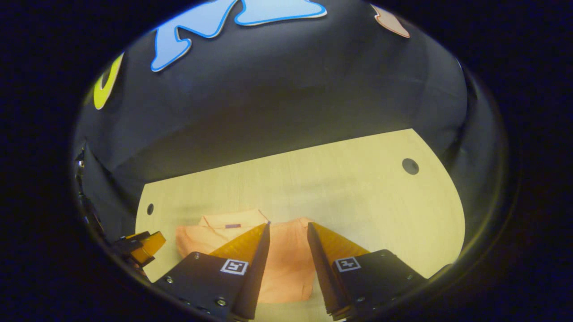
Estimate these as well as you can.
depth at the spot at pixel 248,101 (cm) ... 25.8
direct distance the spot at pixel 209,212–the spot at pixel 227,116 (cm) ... 27.0
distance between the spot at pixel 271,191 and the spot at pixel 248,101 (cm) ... 23.2
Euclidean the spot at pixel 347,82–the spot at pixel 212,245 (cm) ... 50.6
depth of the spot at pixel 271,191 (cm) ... 32.9
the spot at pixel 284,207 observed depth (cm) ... 29.7
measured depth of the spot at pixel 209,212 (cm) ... 31.0
